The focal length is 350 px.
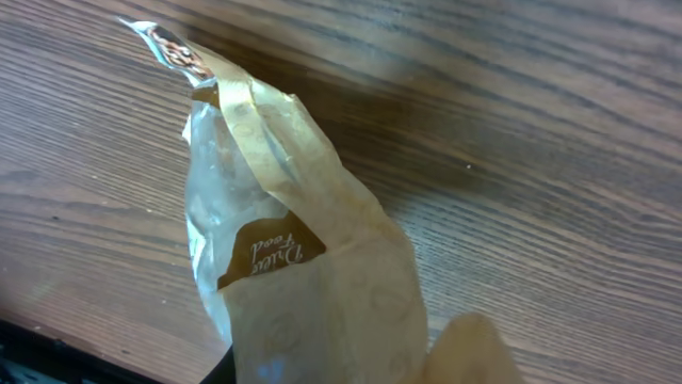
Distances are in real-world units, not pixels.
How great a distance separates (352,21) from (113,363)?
14.38 inches

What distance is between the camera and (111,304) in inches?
10.62

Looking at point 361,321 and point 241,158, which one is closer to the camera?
point 361,321

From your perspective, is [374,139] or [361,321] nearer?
[361,321]

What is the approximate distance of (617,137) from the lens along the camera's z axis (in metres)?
0.124

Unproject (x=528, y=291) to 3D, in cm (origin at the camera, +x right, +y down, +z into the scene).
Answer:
(9.2, 4.9, 16.6)

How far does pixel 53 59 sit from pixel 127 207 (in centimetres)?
8.6

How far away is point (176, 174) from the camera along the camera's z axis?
0.185 m

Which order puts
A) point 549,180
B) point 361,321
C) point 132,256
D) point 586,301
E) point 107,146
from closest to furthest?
1. point 361,321
2. point 549,180
3. point 586,301
4. point 107,146
5. point 132,256

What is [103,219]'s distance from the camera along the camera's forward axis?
0.720ft

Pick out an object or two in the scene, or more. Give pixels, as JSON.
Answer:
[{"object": "bag", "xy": [310, 266]}]

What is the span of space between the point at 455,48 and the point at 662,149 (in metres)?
0.082

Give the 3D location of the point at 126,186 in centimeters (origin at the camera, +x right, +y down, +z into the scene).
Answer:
(-12.3, -0.3, 20.0)

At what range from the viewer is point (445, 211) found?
0.156m

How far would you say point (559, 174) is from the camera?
13.5 centimetres

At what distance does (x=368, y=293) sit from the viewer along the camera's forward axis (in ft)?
0.223

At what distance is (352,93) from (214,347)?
0.222m

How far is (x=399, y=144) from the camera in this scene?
0.146m
